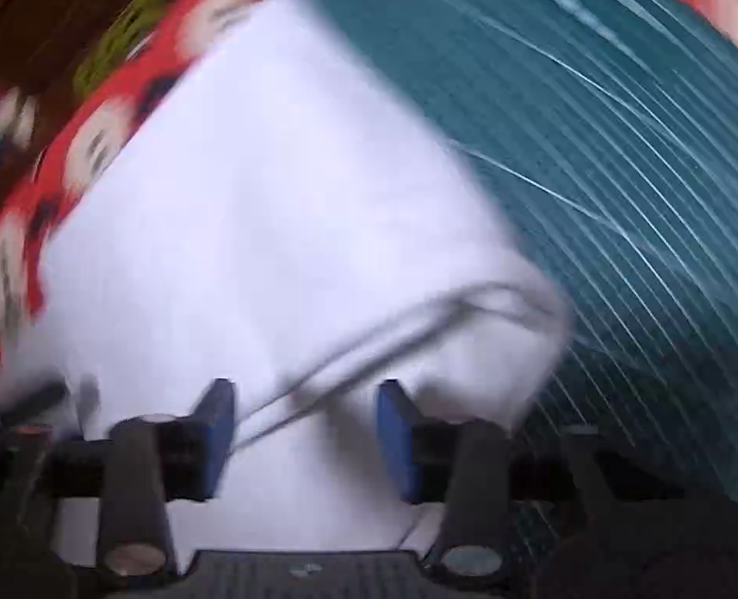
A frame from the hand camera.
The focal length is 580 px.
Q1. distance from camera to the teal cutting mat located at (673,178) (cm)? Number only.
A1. 18.7

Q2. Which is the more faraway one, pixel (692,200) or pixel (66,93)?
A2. pixel (66,93)

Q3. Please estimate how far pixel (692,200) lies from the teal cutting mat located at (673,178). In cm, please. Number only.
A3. 1.1

